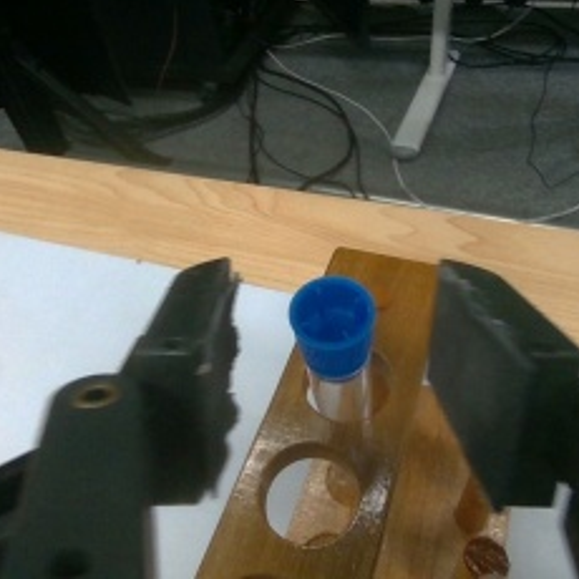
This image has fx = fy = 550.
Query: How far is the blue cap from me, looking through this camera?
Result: 10.9 centimetres.
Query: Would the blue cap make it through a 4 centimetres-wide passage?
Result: Yes.
